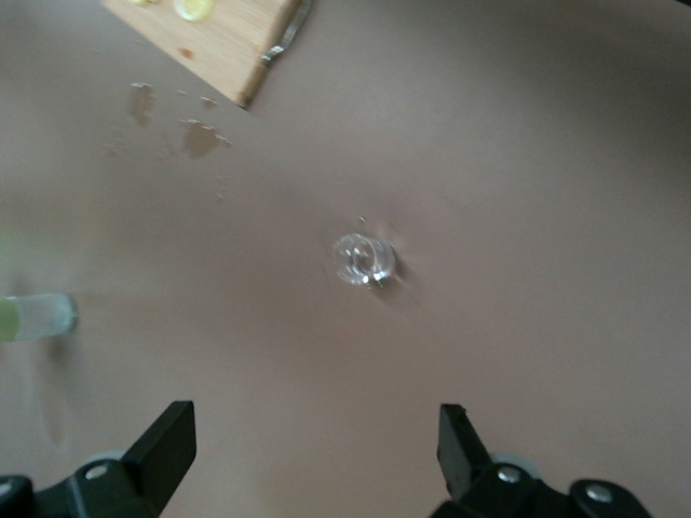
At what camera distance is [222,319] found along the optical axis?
56.4 cm

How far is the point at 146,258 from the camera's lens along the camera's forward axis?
63.0 cm

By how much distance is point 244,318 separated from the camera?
548 millimetres

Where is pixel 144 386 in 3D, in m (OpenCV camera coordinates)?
(-0.311, 0.192, 0.633)

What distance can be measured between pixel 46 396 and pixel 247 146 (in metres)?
0.604

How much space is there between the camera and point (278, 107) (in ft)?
1.719

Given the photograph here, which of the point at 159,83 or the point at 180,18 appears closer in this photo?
the point at 180,18

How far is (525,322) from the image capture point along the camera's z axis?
0.400 m

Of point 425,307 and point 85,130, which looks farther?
point 85,130

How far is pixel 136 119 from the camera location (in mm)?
639

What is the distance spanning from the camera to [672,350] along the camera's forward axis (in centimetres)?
35.0

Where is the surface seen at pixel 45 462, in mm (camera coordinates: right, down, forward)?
(-545, 363, 747)

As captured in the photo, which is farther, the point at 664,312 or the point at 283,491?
the point at 283,491

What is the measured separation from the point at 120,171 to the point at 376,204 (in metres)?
0.443

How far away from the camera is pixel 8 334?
0.624 meters

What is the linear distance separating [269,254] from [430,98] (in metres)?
0.263

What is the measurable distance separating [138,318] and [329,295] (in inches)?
13.26
